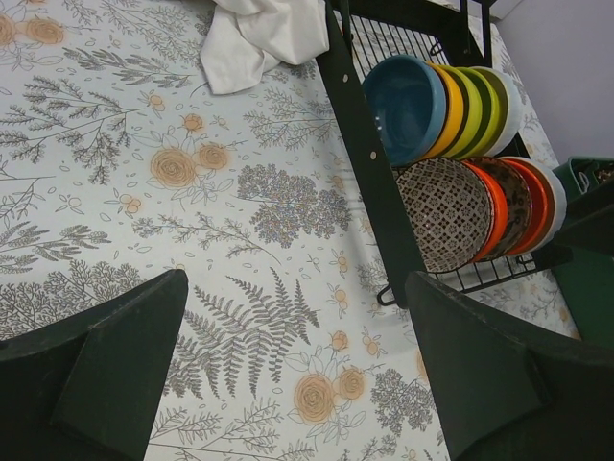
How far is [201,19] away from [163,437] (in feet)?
1.340

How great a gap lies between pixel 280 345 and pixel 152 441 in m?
0.119

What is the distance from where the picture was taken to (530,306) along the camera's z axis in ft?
1.693

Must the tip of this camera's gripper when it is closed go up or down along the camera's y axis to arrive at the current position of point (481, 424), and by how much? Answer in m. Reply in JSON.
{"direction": "down", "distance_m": 0.028}

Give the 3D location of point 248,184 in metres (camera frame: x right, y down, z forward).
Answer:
(-0.049, -0.048, 0.367)

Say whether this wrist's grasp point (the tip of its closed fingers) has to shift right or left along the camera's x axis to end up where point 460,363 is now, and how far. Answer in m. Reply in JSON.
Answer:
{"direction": "right", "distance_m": 0.045}

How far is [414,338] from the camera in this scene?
1.307 feet

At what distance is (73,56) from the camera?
0.327 meters

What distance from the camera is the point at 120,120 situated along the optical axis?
1.075 feet

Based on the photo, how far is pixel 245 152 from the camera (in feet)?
1.241

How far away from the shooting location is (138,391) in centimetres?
10.7

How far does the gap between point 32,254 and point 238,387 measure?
18.0cm

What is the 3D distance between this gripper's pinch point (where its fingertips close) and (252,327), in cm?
18.5

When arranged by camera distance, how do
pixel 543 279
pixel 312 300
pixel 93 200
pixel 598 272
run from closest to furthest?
1. pixel 93 200
2. pixel 312 300
3. pixel 598 272
4. pixel 543 279

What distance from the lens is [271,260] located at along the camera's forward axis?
350mm

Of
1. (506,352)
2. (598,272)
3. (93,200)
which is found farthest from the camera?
(598,272)

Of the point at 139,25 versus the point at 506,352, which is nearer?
the point at 506,352

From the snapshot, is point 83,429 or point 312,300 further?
point 312,300

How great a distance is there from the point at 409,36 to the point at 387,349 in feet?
1.599

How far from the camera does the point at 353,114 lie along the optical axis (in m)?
0.397

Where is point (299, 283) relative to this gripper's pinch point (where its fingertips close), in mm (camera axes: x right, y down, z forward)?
(2, 29, 207)

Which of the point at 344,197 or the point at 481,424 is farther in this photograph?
the point at 344,197

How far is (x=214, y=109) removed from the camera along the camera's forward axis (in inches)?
14.93

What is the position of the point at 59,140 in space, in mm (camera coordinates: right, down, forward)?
(-191, -74, 297)

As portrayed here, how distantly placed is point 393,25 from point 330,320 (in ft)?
1.528

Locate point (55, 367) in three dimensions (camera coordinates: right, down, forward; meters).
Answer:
(-0.047, 0.025, 0.071)

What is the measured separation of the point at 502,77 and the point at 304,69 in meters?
0.232
